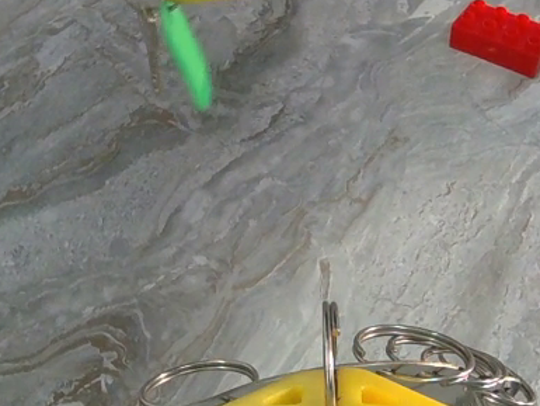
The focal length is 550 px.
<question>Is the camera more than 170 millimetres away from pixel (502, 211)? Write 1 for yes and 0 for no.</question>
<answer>1</answer>
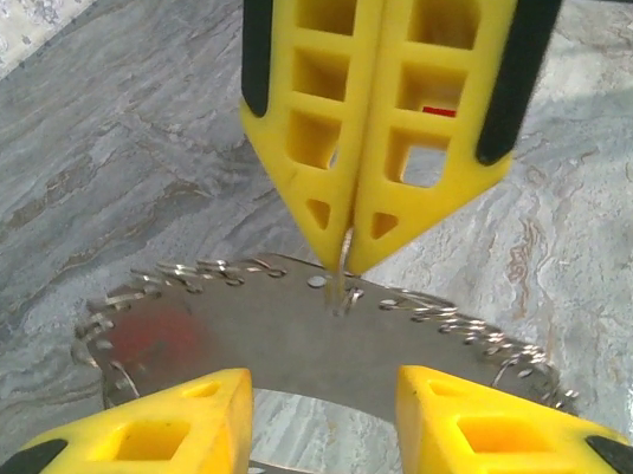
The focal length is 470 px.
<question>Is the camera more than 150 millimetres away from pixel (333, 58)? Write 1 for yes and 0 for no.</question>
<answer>0</answer>
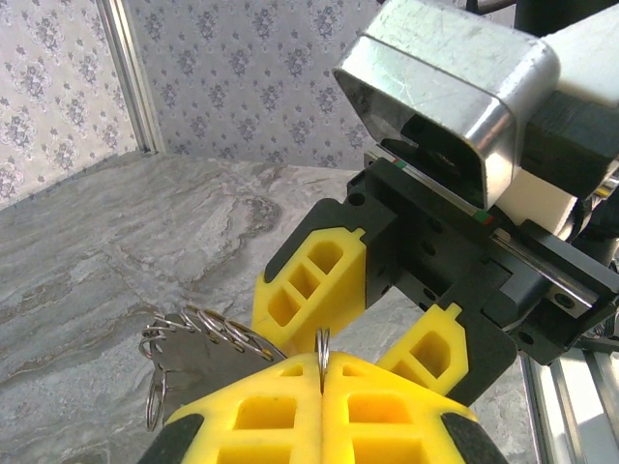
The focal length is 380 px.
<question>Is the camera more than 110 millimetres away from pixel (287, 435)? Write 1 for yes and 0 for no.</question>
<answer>0</answer>
